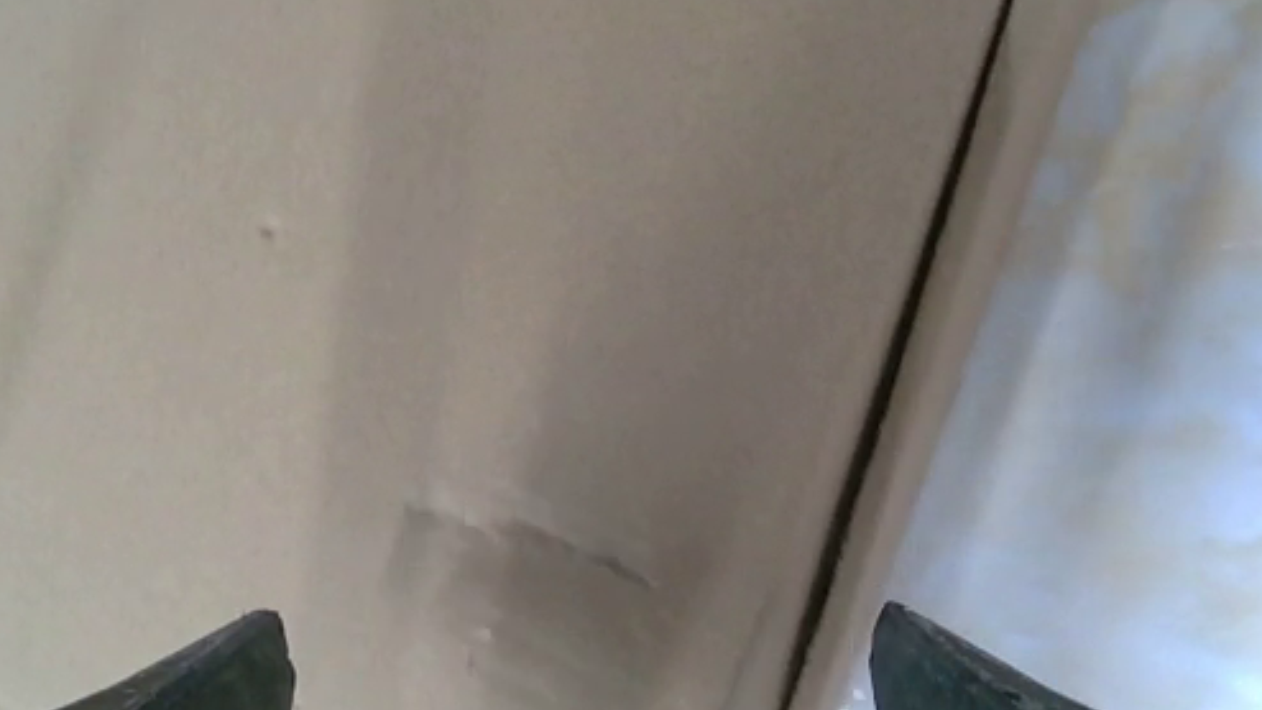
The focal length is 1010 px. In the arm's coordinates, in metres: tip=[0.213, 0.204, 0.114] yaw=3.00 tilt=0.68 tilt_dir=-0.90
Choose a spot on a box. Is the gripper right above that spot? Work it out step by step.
Box: at (463, 269)
Going straight down, the gripper lands at: (604, 610)
Offset right in the image ~ -0.034 m
Offset up in the image ~ 0.047 m
Image right, in the arm's axes = (cos(yaw), sin(yaw)) = (cos(3.00), sin(3.00)) = (-0.990, 0.141)
Image up, in the arm's axes = (-sin(yaw), cos(yaw)) = (-0.141, -0.990)
Move = offset right * image right + offset up * image up = -0.034 * (-0.990, 0.141) + 0.047 * (-0.141, -0.990) = (0.027, -0.051) m
Target = tip + move = (0.213, 0.204) + (0.027, -0.051) = (0.240, 0.153) m
Length of the move = sqrt(0.027**2 + (-0.051)**2) = 0.058 m
Lined up (within 0.02 m)? 0.058 >= 0.02, so no
